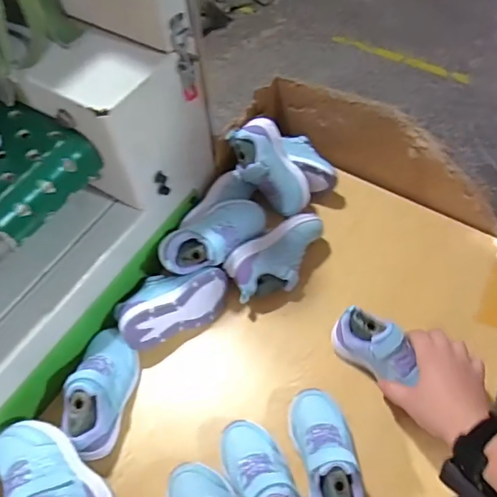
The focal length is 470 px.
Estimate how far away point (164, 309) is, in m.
0.615
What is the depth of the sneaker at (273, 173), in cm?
72.0
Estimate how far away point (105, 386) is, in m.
0.550
